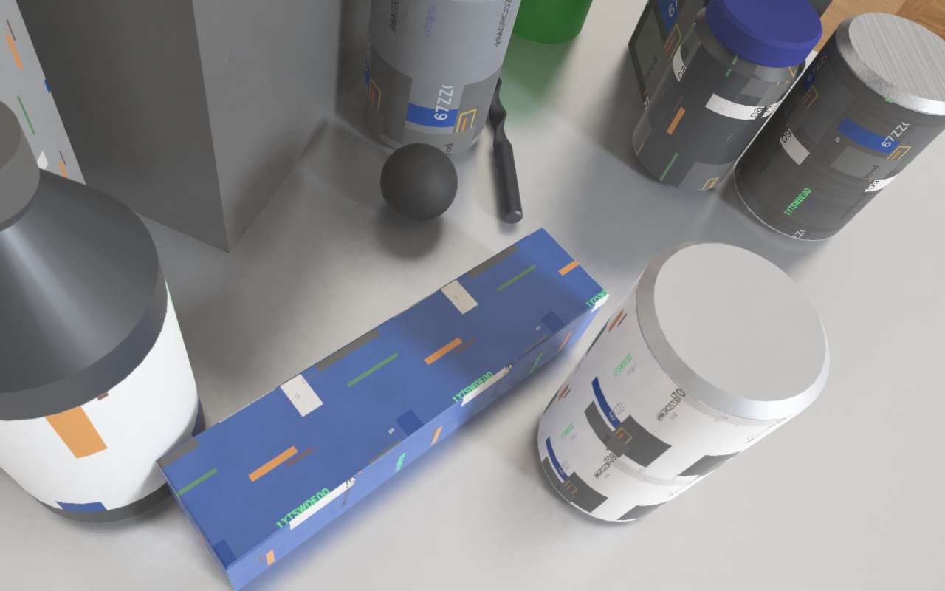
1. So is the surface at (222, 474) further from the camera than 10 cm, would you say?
yes
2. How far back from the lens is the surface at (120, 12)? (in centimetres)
24.0
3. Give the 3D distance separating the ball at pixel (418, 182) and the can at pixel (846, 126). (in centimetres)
21.7
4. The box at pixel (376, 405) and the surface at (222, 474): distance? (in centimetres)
6.0
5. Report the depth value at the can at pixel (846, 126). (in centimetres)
35.6
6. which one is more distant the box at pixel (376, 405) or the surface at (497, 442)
surface at (497, 442)
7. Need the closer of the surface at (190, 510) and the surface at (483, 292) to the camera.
surface at (190, 510)
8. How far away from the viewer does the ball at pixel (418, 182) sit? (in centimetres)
34.2
